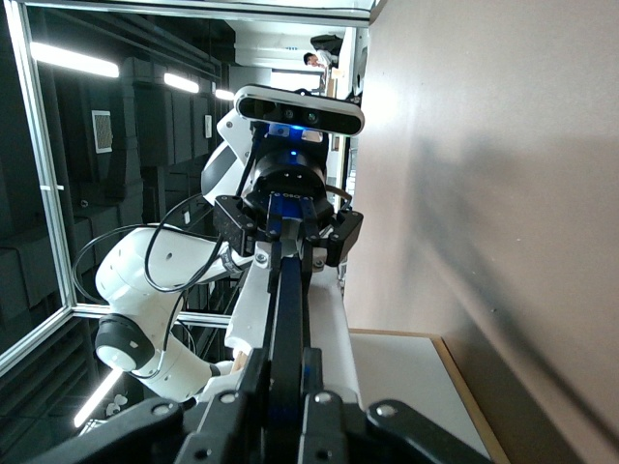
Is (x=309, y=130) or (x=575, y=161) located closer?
(x=575, y=161)

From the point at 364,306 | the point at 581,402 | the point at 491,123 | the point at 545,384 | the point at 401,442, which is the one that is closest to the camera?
the point at 401,442

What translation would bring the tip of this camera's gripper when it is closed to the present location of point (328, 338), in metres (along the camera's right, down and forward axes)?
(0.020, -0.001, 0.045)

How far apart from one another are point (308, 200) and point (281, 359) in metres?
0.154

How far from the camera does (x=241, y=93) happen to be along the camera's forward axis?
0.279m

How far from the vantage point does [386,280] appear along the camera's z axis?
707 millimetres

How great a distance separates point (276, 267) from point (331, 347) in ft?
0.183

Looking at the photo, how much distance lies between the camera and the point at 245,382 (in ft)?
0.426

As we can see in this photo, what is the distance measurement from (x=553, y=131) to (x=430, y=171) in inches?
9.70

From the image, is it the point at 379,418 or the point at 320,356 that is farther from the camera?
the point at 320,356

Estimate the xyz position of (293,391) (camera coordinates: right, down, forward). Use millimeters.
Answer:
(-7, 57, 134)

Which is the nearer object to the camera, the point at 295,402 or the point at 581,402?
the point at 295,402

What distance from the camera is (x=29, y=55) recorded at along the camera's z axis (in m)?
1.229

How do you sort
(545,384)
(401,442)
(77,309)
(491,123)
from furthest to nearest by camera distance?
(77,309)
(491,123)
(545,384)
(401,442)

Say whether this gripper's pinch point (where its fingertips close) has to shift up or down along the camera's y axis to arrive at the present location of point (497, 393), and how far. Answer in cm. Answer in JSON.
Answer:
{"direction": "down", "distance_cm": 6.1}

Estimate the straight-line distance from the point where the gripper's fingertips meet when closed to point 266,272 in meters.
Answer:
0.090

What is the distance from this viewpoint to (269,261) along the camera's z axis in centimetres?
23.0

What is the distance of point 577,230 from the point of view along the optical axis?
206 millimetres

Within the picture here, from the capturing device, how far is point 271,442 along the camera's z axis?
0.127 m

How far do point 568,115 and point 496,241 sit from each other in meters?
0.108

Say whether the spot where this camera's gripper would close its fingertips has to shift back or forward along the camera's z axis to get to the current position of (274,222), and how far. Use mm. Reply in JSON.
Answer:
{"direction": "forward", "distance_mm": 83}

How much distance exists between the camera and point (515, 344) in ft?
0.854

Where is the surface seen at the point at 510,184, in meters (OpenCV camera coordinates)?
(0.150, -0.038, 0.282)

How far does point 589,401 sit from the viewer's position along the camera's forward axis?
0.189 metres

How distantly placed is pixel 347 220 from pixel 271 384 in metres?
0.171

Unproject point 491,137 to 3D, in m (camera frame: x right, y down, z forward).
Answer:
(0.153, -0.082, 0.316)

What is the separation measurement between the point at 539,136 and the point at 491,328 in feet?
0.484
